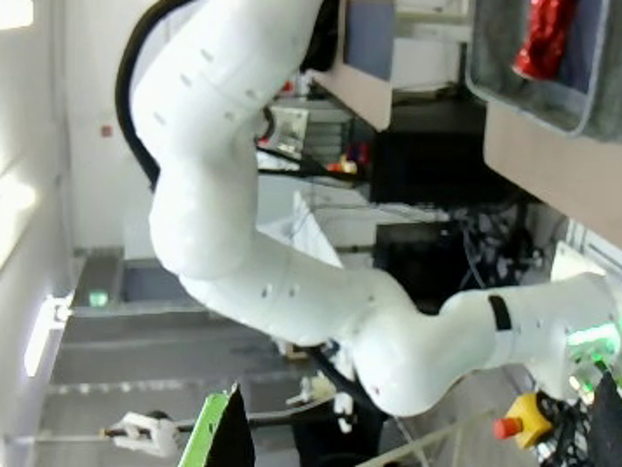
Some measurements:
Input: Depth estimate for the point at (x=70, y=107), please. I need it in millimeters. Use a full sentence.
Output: The camera sees the point at (x=70, y=107) at a depth of 5670 mm.
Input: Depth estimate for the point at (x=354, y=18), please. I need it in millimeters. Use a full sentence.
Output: The camera sees the point at (x=354, y=18) at a depth of 2104 mm.
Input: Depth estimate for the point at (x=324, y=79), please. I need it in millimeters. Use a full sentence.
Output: The camera sees the point at (x=324, y=79) at a depth of 2537 mm.
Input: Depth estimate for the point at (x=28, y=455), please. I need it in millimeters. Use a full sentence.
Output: The camera sees the point at (x=28, y=455) at a depth of 3532 mm.
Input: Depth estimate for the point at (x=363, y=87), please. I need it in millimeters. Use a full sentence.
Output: The camera sees the point at (x=363, y=87) at a depth of 2063 mm.
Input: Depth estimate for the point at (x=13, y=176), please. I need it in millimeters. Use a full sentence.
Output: The camera sees the point at (x=13, y=176) at a depth of 4037 mm.
